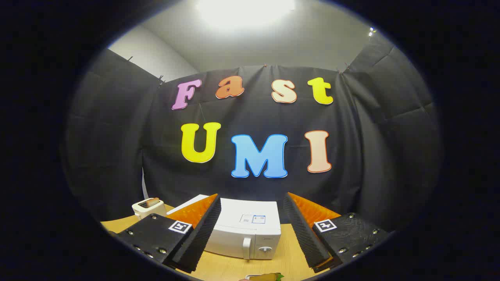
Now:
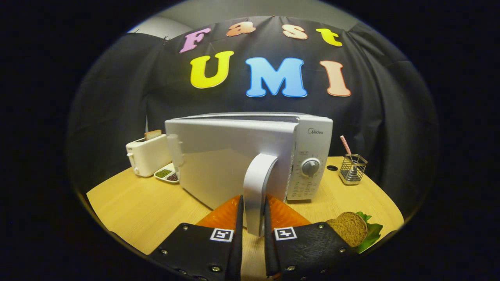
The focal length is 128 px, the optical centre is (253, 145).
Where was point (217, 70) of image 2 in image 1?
[205, 145]
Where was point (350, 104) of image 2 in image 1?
[330, 177]
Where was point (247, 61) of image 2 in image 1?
[232, 138]
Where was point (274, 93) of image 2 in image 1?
[256, 174]
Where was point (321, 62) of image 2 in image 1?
[306, 134]
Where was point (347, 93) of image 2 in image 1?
[328, 167]
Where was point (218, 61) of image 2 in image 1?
[206, 133]
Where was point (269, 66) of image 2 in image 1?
[253, 145]
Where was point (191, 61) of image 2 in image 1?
[182, 127]
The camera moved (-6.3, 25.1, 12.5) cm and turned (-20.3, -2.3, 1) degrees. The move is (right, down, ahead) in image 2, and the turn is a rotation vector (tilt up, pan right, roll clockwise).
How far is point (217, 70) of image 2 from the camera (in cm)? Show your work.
In image 1: (205, 145)
Lens distortion: too large to triangulate
Depth ≈ 64.5 cm
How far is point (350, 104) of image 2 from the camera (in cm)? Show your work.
In image 1: (330, 177)
Lens distortion: too large to triangulate
Depth ≈ 56.1 cm
